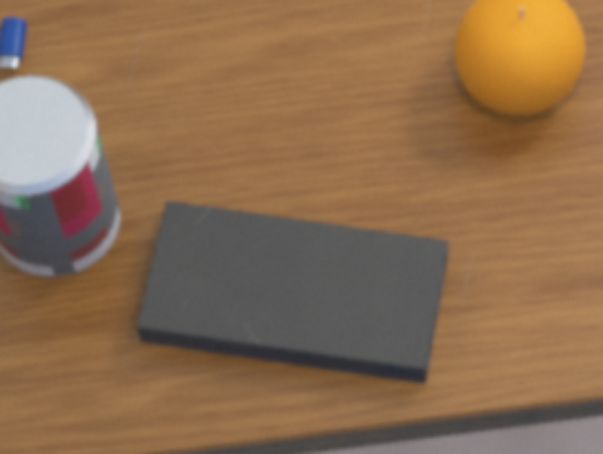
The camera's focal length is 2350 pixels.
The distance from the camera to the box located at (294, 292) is 132 cm.
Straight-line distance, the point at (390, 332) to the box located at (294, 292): 6 cm.
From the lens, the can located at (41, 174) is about 126 cm away.
